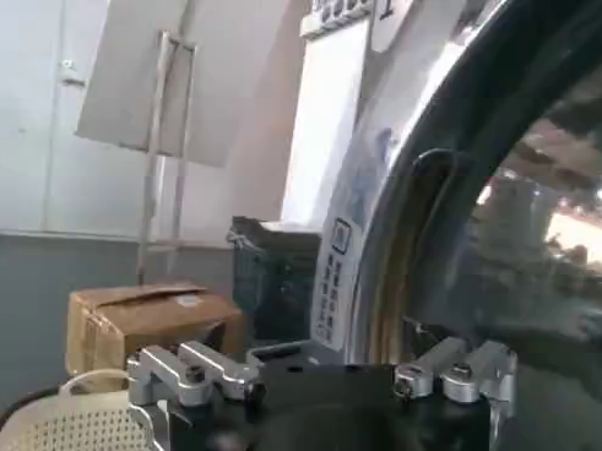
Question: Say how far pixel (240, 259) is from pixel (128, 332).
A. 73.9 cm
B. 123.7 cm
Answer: A

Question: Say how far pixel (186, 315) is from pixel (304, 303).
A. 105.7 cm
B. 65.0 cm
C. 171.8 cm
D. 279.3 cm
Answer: B

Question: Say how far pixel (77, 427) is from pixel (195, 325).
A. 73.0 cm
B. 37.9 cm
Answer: B

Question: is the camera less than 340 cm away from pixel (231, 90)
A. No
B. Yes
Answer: B

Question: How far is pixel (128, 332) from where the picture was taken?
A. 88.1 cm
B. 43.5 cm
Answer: A

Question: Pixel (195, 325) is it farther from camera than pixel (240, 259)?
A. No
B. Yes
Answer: A

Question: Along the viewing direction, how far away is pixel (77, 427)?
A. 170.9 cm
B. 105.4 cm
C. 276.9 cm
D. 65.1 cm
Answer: D

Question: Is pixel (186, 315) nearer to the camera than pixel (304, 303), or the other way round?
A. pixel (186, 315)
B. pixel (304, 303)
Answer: A

